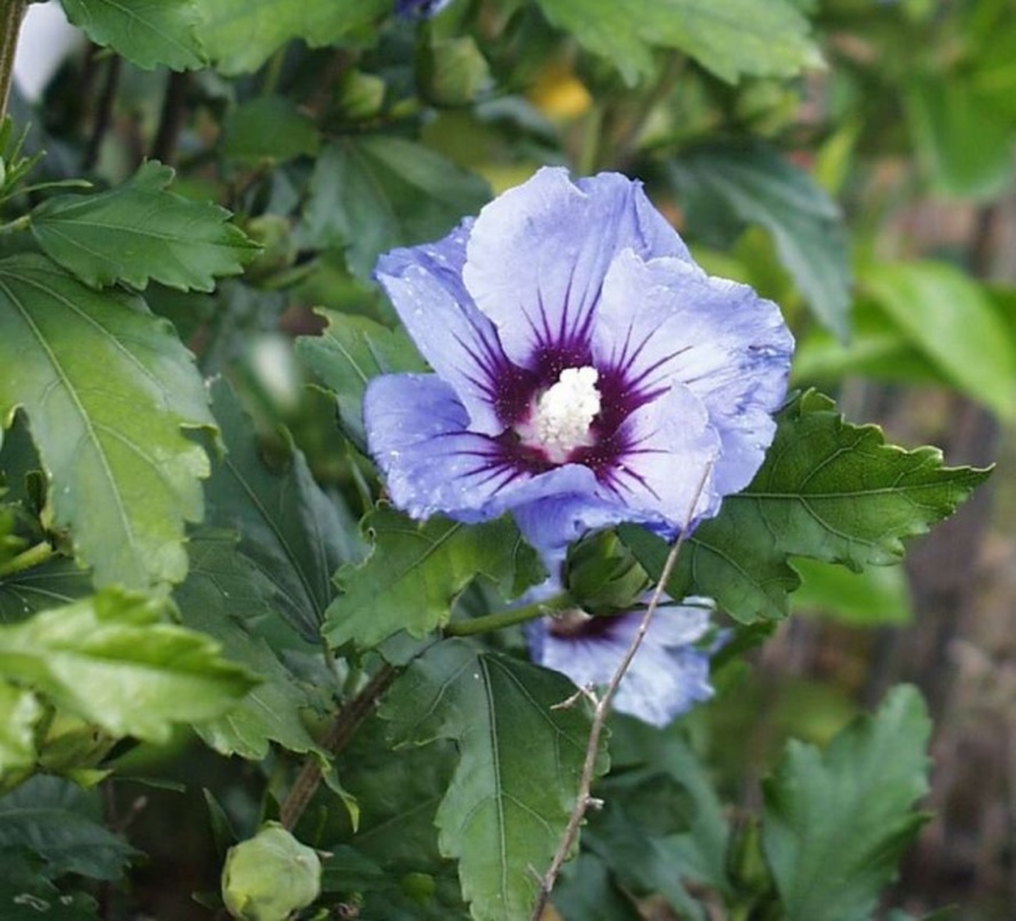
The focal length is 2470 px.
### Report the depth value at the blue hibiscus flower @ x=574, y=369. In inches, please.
Roughly 19.1 in

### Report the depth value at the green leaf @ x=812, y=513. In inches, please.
Roughly 18.5 in

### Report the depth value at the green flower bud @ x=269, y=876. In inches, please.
Roughly 18.2 in

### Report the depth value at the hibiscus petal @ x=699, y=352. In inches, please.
Roughly 18.5 in

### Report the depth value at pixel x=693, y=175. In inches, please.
Roughly 28.7 in

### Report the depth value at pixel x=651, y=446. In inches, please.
Roughly 18.3 in

